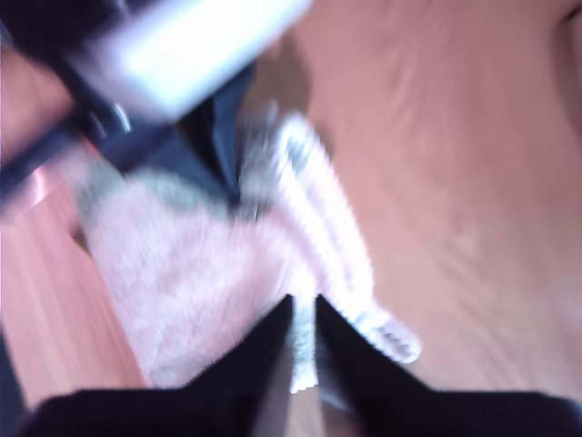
How far off is the tea towel at pixel (210, 274) from whoever took this picture? -> 22.8 centimeters
Taking depth into account, what's the distance between pixel (224, 250) and pixel (555, 204)? -> 24.7 centimeters
Please report the distance between the lens and pixel (249, 172). -> 24.9 centimeters
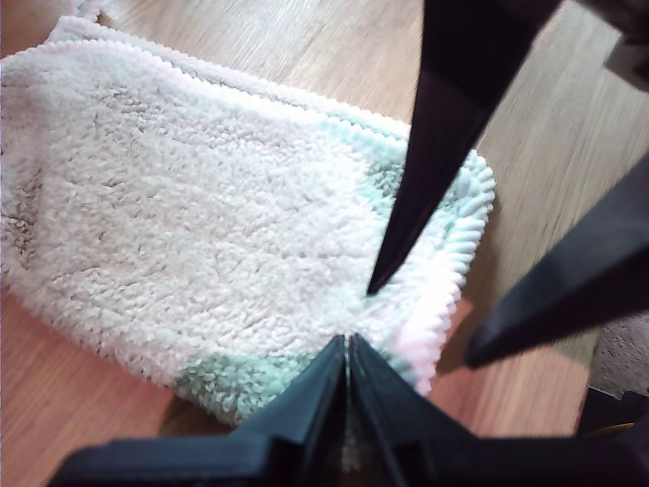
How far off is pixel (87, 307) from whoever took this picture? -> 17.2 centimeters
Taking depth into account, what's the distance between pixel (627, 287) and the tea towel at pixel (203, 234)? -> 14.6 centimeters
Please report the distance between the lens and pixel (230, 417). -> 14.8 centimeters
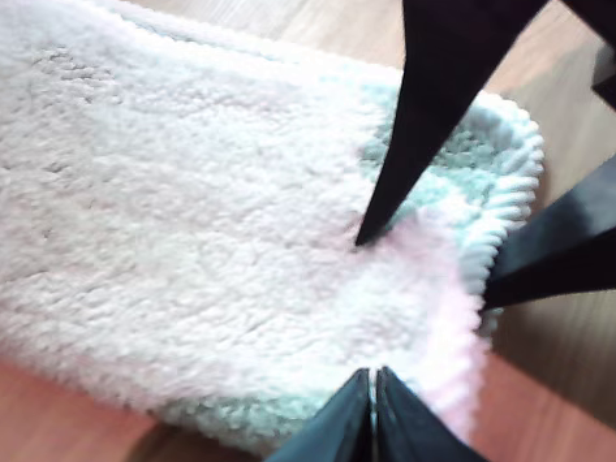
How far off is pixel (452, 424) from whoever took this picture? -> 14.2 centimeters
Taking depth into account, what's the distance between the wooden table at pixel (578, 368) and the tea towel at pixel (162, 199)? -> 13.9 centimeters
Please report the distance between the lens and the wooden table at pixel (578, 368). -> 15.9 centimeters
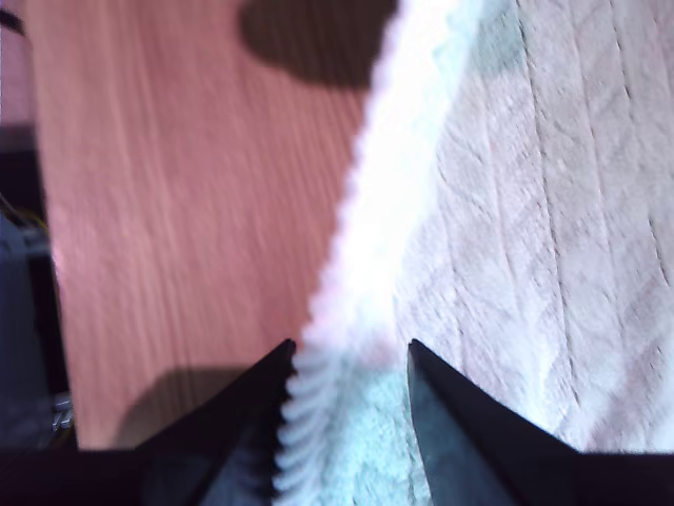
How far off is pixel (244, 349) from whoever took this picture? -> 13.1 centimeters
Taking depth into account, what's the distance between the towel at pixel (527, 211) and pixel (375, 377)? -> 7.7 centimeters
Please report the distance between the lens and the towel at pixel (527, 211). -> 16.1 centimeters
